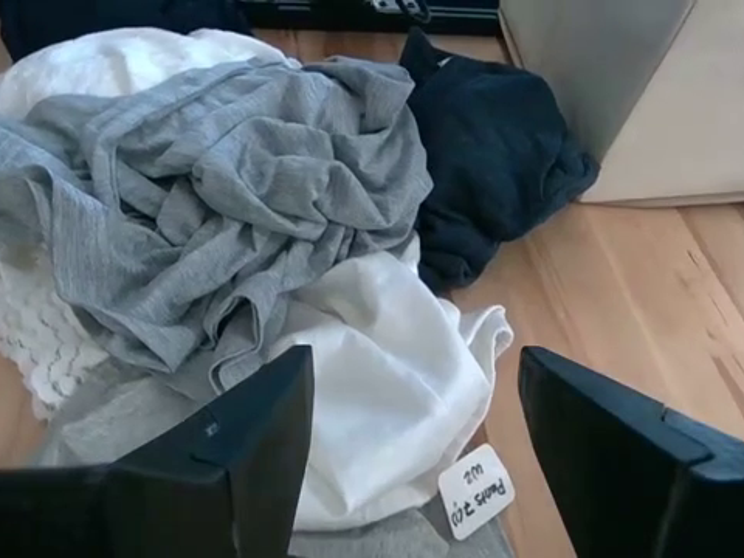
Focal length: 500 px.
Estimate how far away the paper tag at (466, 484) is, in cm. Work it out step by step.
Real span: about 3.7 cm
Edge pixels: (452, 464), (491, 518)
Span in pixels = sqrt((491 - 452)^2 + (518 - 464)^2) = 67 px
Distance = focal length * real span / span in pixels = 500 * 3.7 / 67 = 27.6 cm
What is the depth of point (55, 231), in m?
0.249
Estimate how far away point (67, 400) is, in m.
0.259
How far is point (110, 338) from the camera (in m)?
0.245
